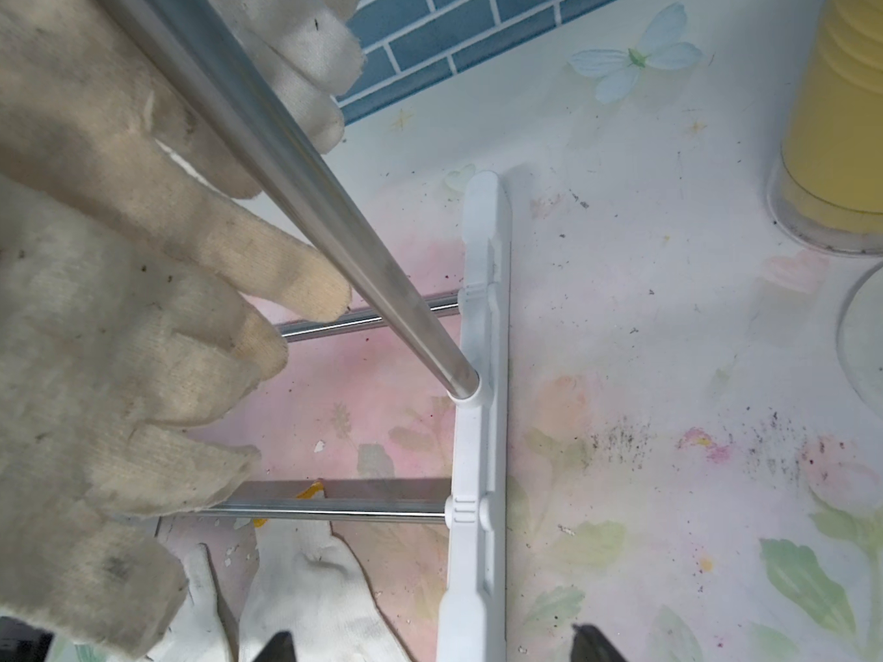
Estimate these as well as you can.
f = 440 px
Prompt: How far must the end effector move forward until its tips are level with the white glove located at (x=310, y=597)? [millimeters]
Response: 181mm

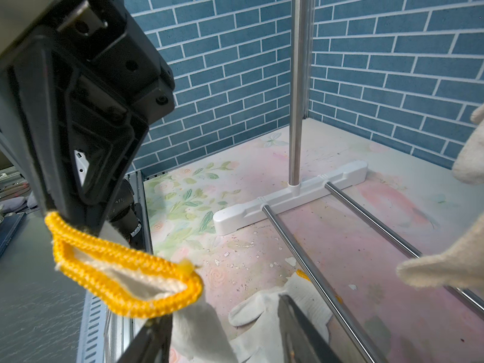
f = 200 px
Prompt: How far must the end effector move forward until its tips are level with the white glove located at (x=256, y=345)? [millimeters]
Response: 102mm

